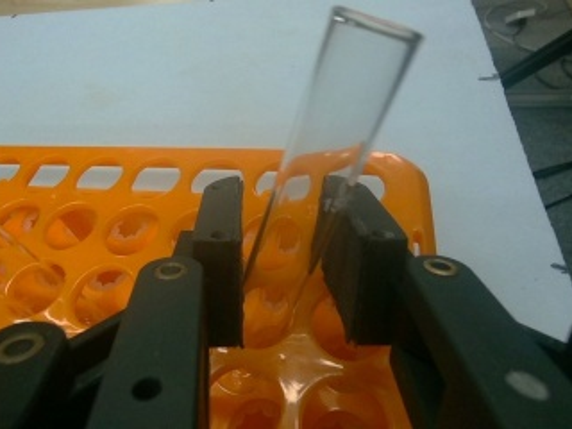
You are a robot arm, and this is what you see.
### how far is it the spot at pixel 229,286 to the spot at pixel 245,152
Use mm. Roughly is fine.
72 mm

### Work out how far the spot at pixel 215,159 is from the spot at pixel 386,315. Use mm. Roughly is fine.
83 mm

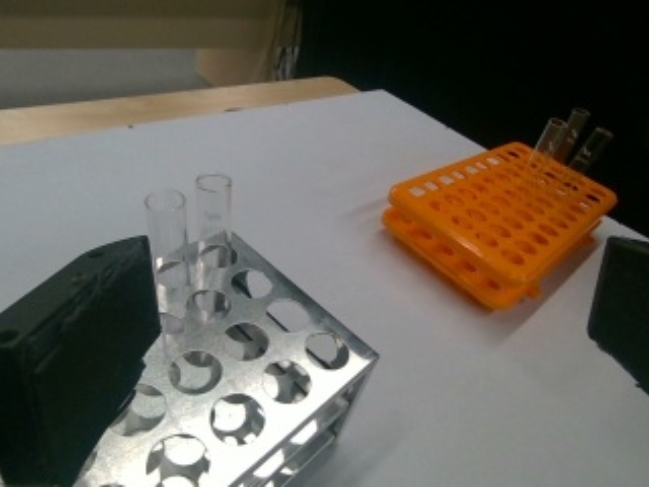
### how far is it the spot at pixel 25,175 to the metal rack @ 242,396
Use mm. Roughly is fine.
287 mm

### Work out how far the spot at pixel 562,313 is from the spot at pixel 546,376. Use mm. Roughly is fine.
79 mm

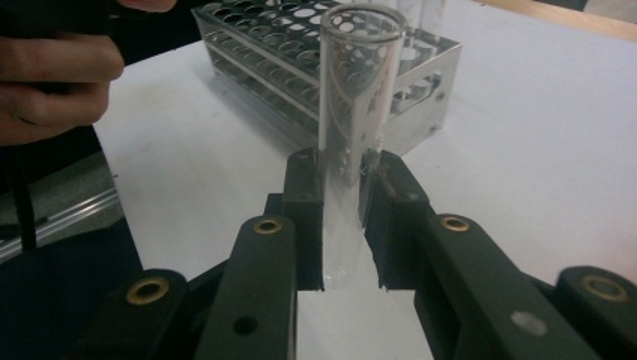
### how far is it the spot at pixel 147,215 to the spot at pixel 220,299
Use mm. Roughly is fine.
221 mm

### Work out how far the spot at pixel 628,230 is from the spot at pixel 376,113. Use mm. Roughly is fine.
219 mm

